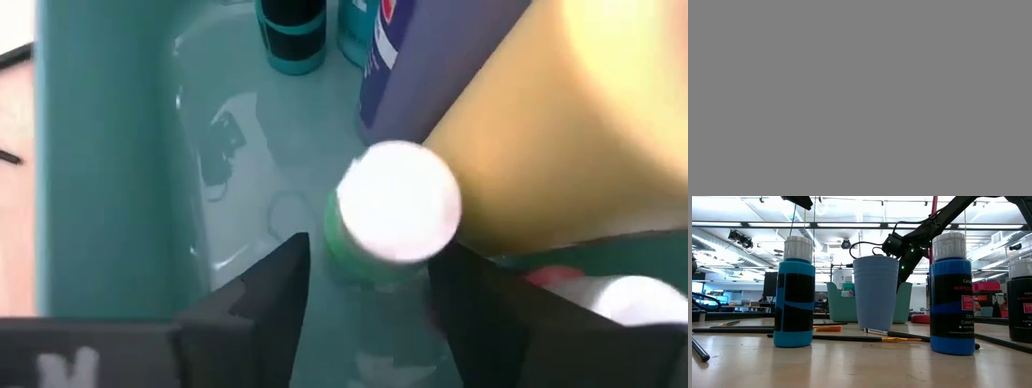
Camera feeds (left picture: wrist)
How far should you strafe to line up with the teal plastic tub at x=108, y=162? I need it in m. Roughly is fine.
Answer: Left 0.09 m
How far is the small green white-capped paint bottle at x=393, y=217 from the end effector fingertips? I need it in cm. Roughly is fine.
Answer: 4 cm
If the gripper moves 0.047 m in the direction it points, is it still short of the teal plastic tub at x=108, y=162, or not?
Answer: No
